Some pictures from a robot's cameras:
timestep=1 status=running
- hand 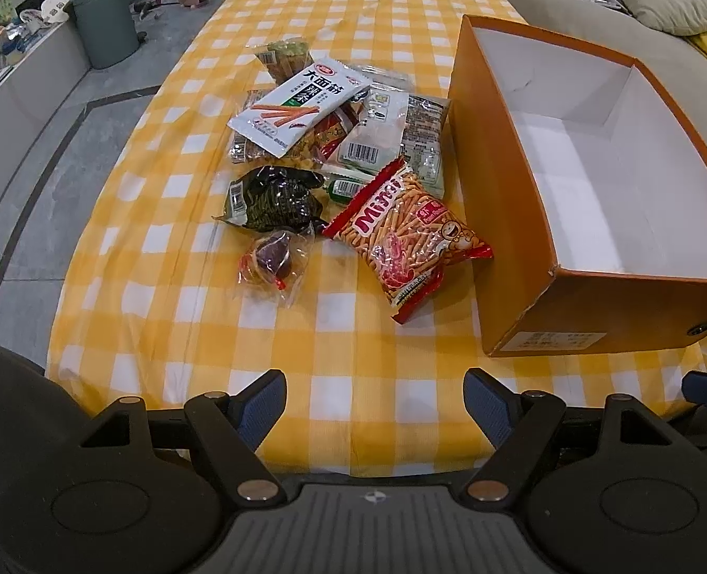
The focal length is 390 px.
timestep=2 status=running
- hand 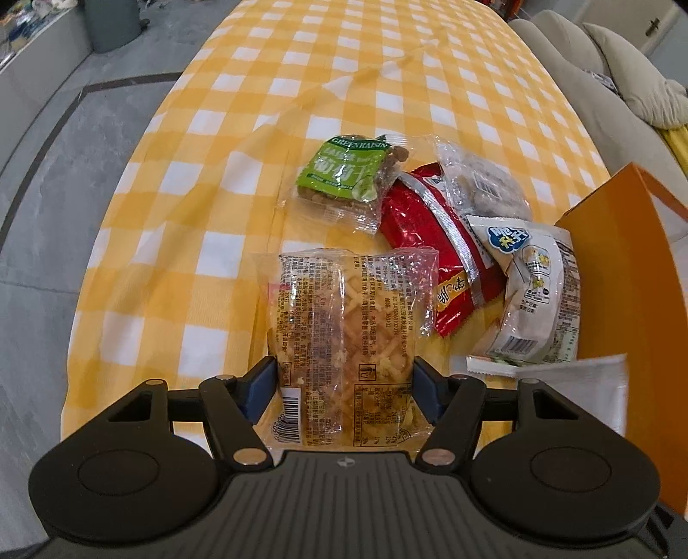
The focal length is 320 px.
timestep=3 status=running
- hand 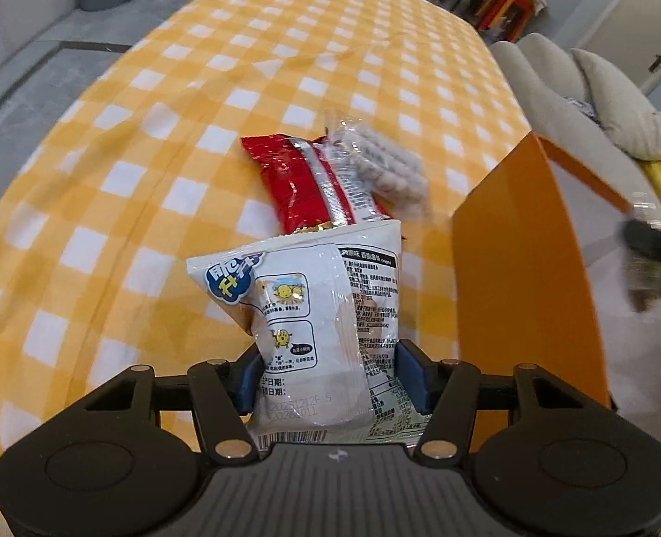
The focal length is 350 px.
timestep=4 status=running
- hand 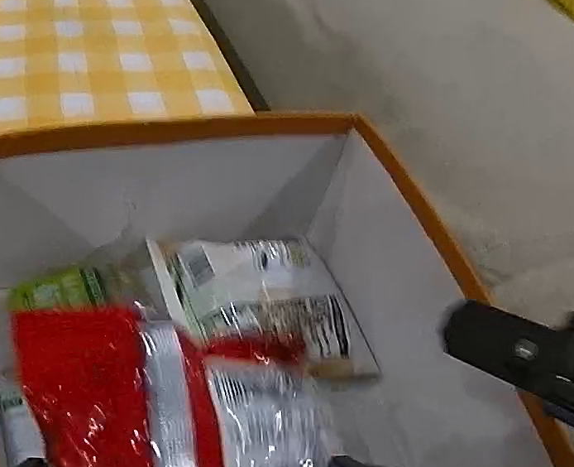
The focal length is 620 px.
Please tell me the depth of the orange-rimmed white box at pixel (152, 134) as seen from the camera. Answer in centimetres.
29.0 centimeters.
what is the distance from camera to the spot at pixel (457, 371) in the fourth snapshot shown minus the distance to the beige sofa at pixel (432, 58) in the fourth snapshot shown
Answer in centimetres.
-41.3 centimeters.
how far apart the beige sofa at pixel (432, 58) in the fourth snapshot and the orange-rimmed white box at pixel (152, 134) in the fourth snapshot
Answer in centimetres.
48.7 centimeters.
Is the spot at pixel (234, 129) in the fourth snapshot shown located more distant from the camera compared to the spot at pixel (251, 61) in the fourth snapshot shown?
Nope.
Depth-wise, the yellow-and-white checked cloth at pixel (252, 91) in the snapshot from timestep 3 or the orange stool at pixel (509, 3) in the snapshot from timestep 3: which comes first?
The yellow-and-white checked cloth.
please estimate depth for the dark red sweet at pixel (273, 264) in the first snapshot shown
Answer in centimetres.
25.3 centimeters.
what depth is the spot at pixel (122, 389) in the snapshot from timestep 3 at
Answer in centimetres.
7.9 centimeters.
